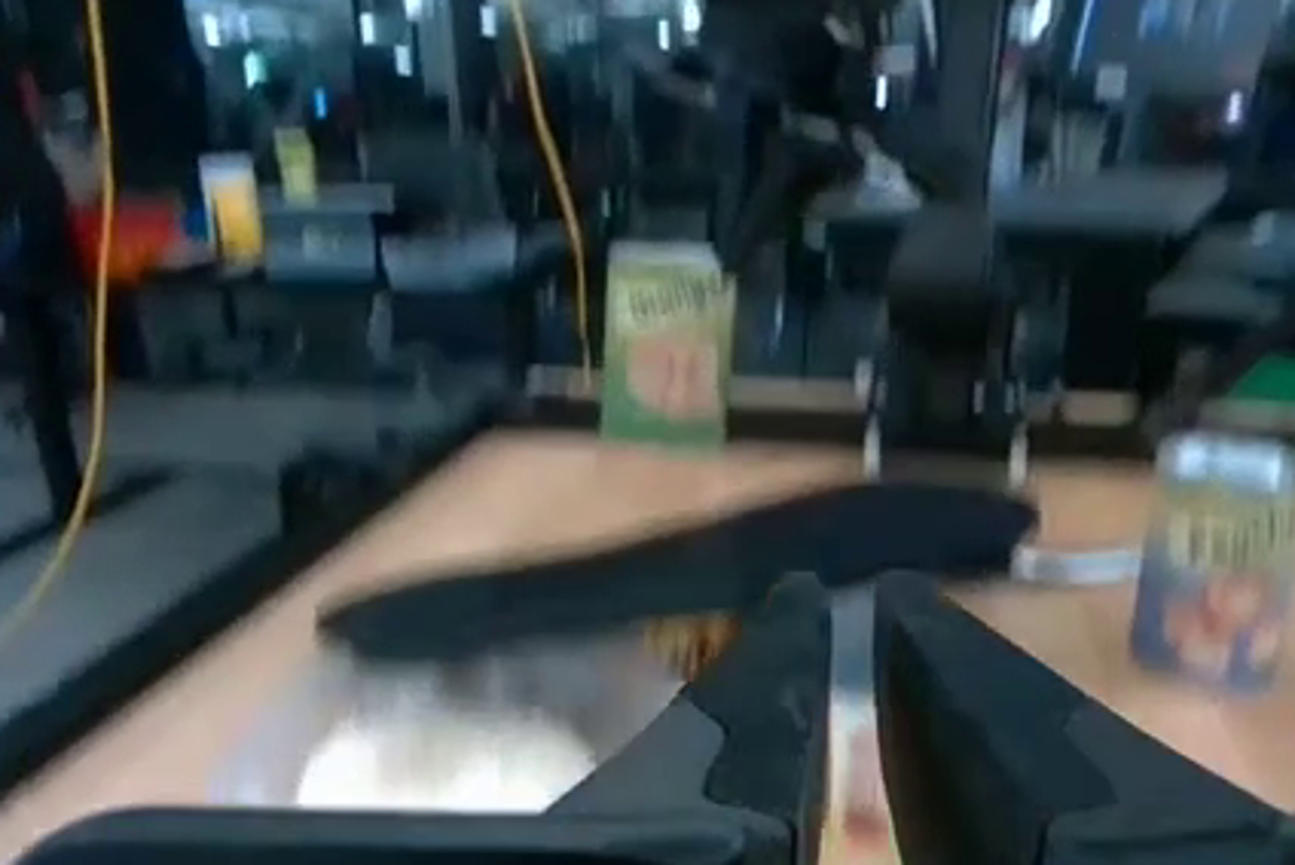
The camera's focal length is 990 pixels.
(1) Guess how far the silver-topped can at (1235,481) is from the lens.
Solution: 43.1 cm
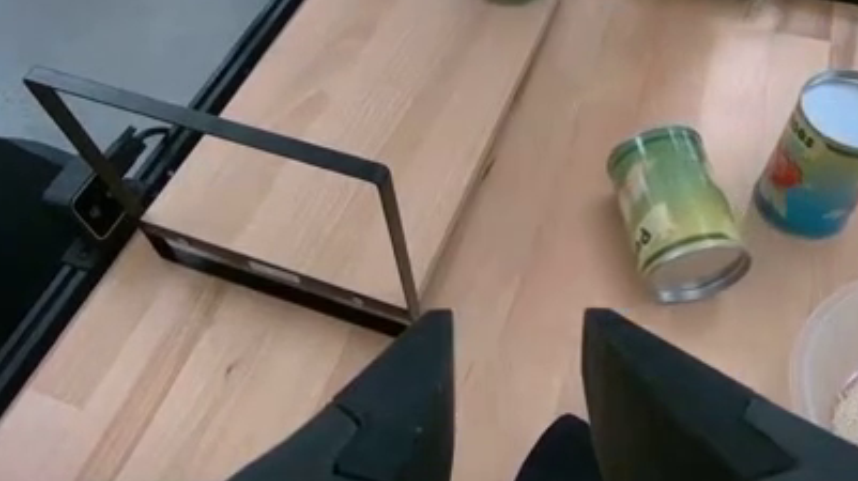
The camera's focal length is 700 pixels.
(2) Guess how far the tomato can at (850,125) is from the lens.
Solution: 41.7 cm
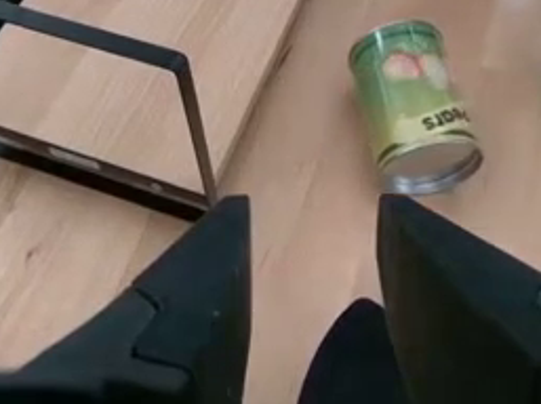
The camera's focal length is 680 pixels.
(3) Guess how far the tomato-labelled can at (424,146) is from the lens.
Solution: 41.1 cm
